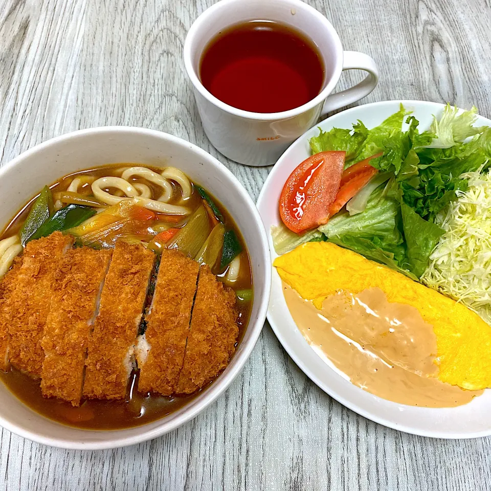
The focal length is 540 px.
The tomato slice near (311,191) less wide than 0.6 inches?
No.
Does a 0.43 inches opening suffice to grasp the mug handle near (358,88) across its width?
No.
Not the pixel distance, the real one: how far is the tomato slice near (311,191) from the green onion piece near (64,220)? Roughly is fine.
6 inches.
